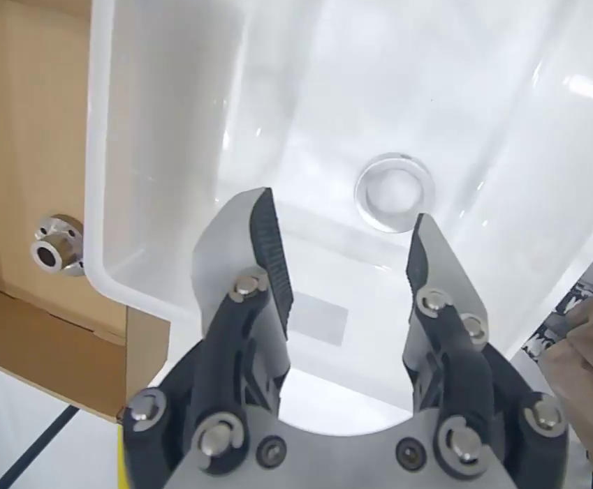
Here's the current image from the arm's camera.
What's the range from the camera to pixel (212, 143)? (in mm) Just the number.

220

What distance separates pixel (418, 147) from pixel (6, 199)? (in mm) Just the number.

346

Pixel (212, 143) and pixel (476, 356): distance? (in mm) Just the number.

198

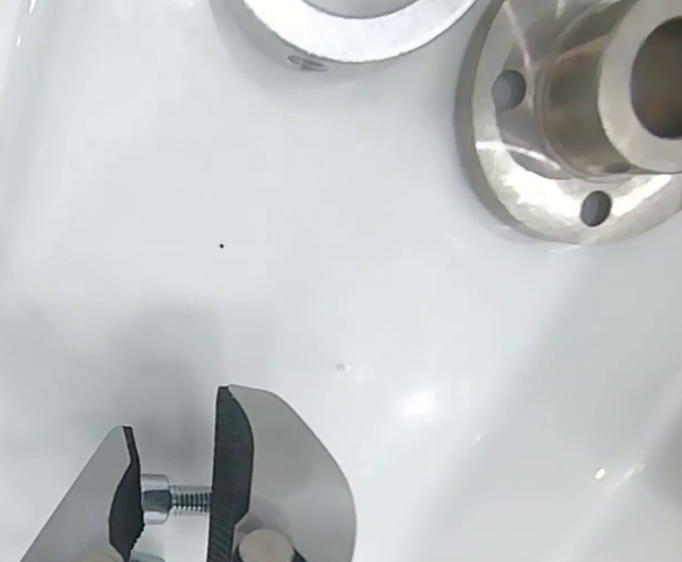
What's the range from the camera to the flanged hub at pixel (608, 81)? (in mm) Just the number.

113

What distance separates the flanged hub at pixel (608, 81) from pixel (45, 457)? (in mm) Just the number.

147

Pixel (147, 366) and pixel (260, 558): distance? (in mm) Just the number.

69

